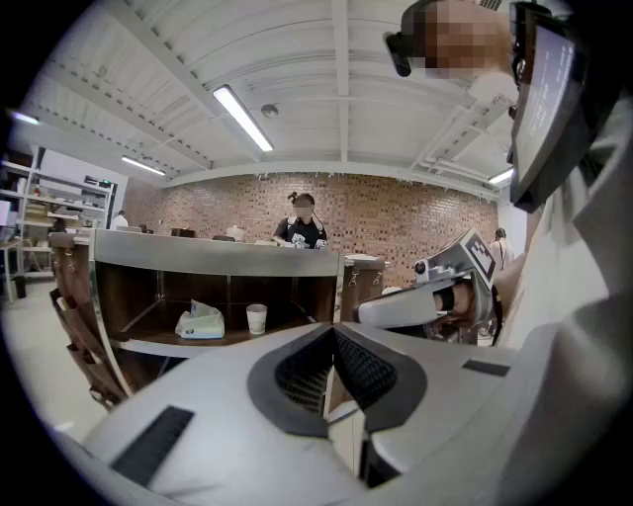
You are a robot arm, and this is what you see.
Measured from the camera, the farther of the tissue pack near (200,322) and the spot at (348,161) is the spot at (348,161).
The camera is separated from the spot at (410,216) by 2.1 m.
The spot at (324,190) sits 2.4 m from the camera.
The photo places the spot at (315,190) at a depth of 2.4 m.
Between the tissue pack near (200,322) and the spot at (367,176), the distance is 2.6 m.
